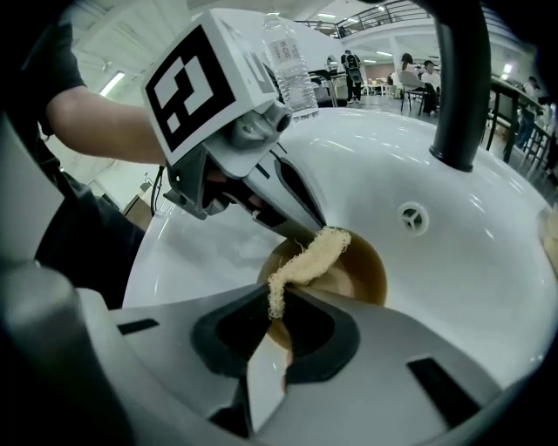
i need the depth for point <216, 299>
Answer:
5.6 cm
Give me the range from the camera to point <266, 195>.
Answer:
10.1 cm
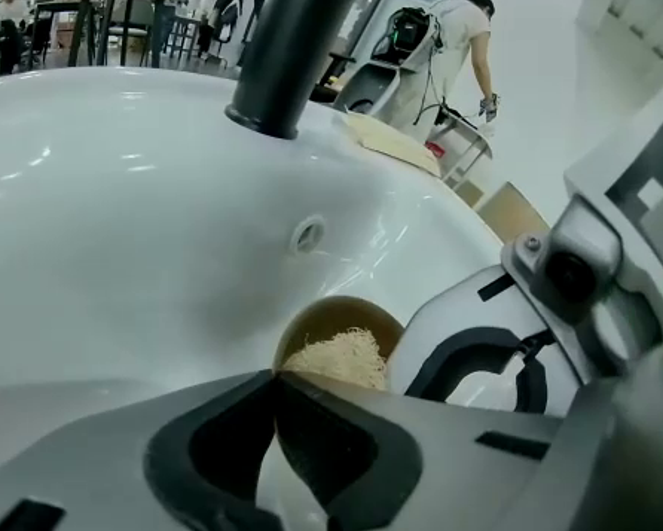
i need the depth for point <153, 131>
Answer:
6.4 cm
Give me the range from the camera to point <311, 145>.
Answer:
13.1 cm
